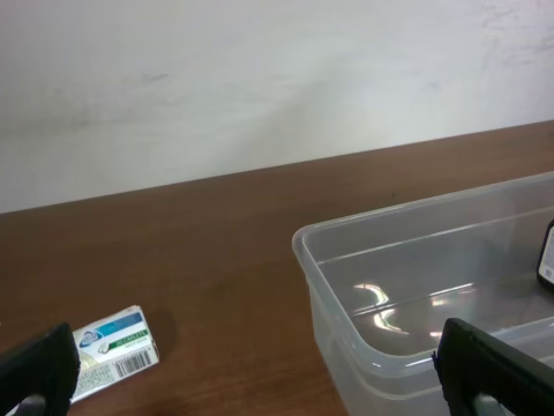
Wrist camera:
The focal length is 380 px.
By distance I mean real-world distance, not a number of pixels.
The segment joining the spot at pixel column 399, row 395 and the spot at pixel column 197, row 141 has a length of 47.4 centimetres.
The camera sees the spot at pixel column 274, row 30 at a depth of 54.0 centimetres.
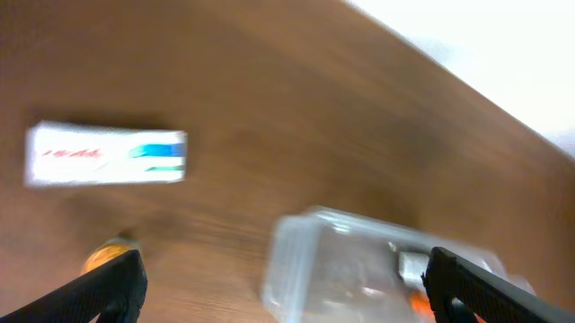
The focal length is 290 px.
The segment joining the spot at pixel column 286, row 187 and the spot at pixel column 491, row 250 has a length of 44.5 centimetres.
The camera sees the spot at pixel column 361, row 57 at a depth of 46.5 centimetres.
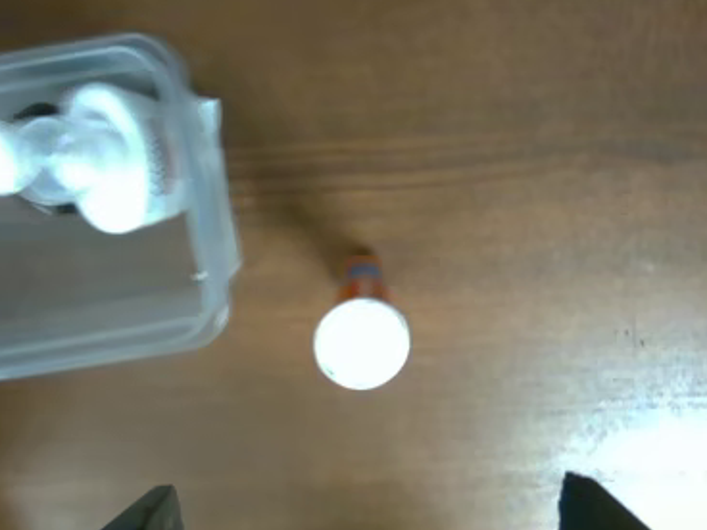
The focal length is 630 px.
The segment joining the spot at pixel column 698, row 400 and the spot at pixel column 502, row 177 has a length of 18.5 centimetres.
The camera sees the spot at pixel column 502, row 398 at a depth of 38.0 centimetres.
